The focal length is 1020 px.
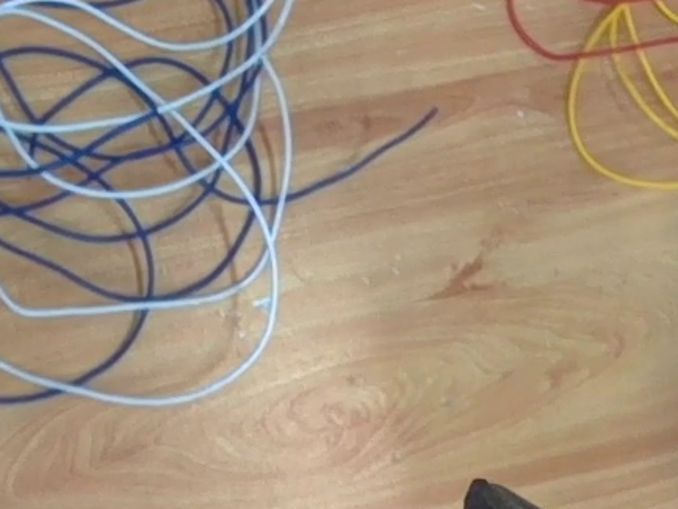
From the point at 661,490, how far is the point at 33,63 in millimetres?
284

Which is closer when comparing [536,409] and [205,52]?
[205,52]

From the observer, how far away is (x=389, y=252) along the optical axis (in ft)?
1.209

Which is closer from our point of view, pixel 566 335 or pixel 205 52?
pixel 205 52

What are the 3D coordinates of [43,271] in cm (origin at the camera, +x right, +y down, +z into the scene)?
(-9.8, 0.6, 32.8)

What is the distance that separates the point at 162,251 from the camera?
0.341 metres

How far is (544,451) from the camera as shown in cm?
39.1

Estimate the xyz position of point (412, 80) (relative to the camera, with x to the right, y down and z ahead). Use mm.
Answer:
(24, -59, 371)

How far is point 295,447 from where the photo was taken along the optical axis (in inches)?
14.08

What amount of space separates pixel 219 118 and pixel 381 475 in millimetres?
139

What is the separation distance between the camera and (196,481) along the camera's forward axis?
346mm

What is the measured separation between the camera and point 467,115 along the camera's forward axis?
0.378 m

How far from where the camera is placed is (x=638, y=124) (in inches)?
15.77

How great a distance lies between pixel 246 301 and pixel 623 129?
0.156 metres

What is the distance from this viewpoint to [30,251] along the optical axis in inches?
12.84

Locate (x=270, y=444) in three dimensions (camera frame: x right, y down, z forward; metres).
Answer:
(-0.025, 0.067, 0.355)

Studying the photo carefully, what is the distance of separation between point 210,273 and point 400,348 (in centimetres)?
7.5

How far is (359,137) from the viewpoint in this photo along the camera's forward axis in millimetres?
364

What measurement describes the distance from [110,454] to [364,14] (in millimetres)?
174
